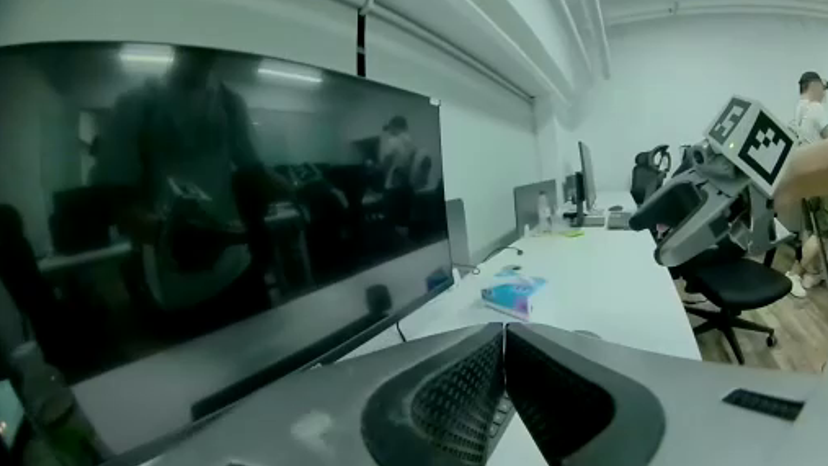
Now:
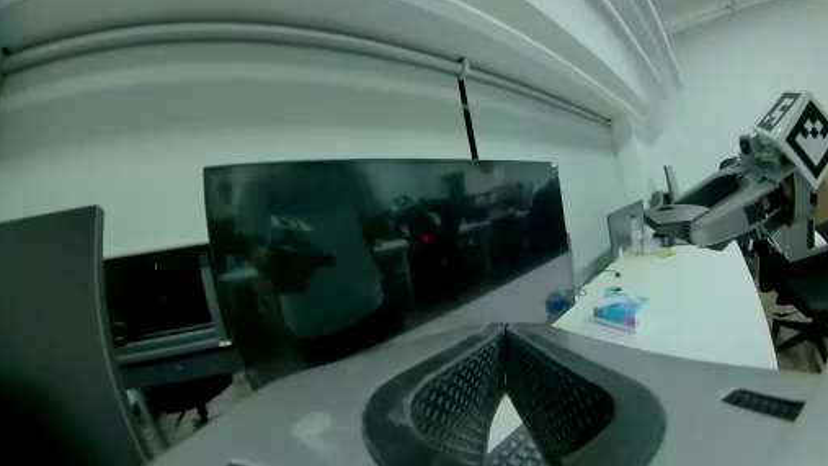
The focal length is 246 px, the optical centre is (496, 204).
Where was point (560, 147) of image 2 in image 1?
[472, 113]
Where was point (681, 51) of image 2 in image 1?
[615, 42]
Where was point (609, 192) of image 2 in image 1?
[525, 170]
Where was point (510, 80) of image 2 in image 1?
[423, 28]
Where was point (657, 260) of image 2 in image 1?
[563, 240]
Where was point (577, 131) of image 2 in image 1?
[495, 100]
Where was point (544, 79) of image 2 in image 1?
[463, 34]
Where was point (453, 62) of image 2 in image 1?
out of view
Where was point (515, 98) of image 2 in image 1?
[426, 49]
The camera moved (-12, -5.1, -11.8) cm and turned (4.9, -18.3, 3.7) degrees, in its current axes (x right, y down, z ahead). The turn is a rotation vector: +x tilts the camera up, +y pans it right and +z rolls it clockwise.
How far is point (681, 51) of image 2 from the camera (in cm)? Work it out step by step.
In image 1: (615, 42)
Lens distortion: too large to triangulate
Estimated depth ≈ 218.3 cm
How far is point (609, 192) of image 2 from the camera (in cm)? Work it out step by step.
In image 1: (525, 170)
Lens distortion: small
With the camera's turn undone = (525, 170) rotated by (-4.9, 18.3, -3.7) degrees = (608, 185)
Disparity in y = 185 - 192 = -7 px, too small to triangulate
Estimated depth ≈ 188.9 cm
